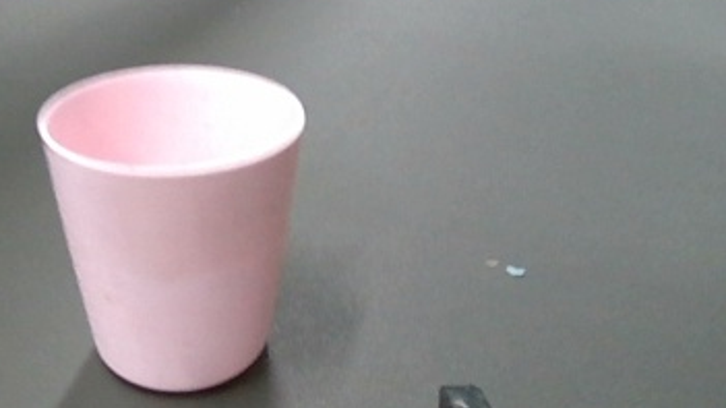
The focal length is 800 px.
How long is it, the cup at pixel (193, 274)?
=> 0.101 metres.
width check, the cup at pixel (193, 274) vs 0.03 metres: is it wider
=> Yes.
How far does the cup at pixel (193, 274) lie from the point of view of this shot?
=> 0.221 metres.
